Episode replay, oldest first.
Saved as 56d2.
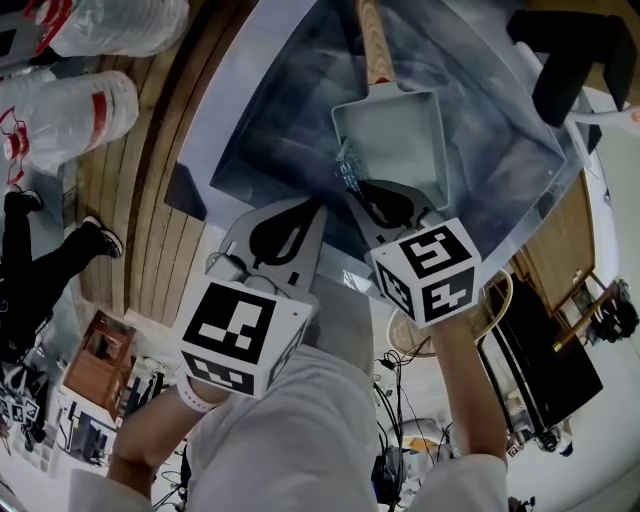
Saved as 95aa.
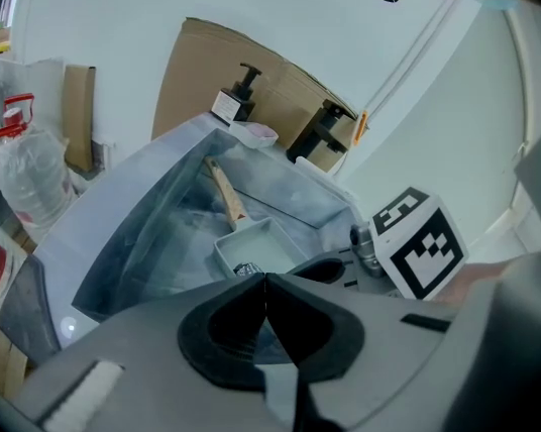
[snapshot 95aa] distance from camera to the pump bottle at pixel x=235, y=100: 10.3 inches
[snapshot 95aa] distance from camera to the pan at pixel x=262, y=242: 13.2 inches
